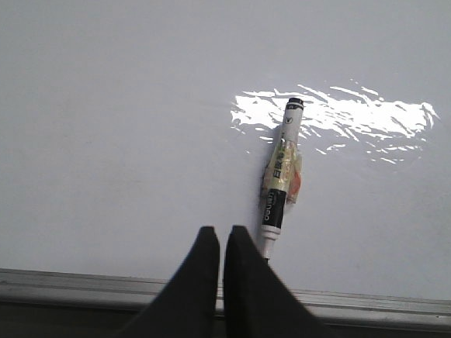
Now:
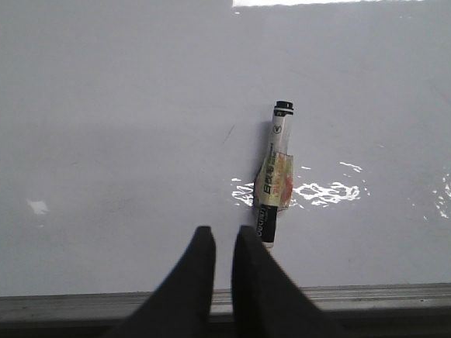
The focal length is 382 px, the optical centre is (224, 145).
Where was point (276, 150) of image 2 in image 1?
[287, 139]
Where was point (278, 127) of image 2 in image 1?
[289, 118]
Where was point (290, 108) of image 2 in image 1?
[301, 103]
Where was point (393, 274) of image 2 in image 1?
[404, 286]
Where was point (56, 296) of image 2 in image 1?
[41, 272]
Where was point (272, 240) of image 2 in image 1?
[279, 226]
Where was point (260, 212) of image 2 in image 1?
[268, 197]
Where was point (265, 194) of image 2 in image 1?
[274, 179]
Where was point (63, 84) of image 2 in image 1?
[93, 71]
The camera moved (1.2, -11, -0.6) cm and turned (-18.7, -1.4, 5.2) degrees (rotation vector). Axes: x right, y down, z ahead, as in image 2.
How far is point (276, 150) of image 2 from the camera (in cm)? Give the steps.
In image 1: (287, 139)
Lens distortion: small
With the camera's turn undone = (287, 139) rotated by (18.7, 1.4, -5.2) degrees = (294, 2)
Disparity in y = 2 - 150 = -148 px
Pixels from centre = 2 - 145 = -143 px
Depth = (focal length * move down - pixels from centre * move ahead) / disparity = (382 * (-11) - (-143) * (-0.6)) / (-148) = (-4202 - 85.8) / (-148) = -4287.8 / (-148) = 29.0 cm
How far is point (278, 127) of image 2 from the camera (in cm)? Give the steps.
In image 1: (289, 118)
Lens distortion: small
With the camera's turn undone = (289, 118) rotated by (18.7, 1.4, -5.2) degrees = (296, -22)
Disparity in y = -22 - 127 = -149 px
Pixels from centre = -22 - 145 = -167 px
Depth = (focal length * move down - pixels from centre * move ahead) / disparity = (382 * (-11) - (-167) * (-0.6)) / (-149) = (-4202 - 100.2) / (-149) = -4302.2 / (-149) = 28.9 cm
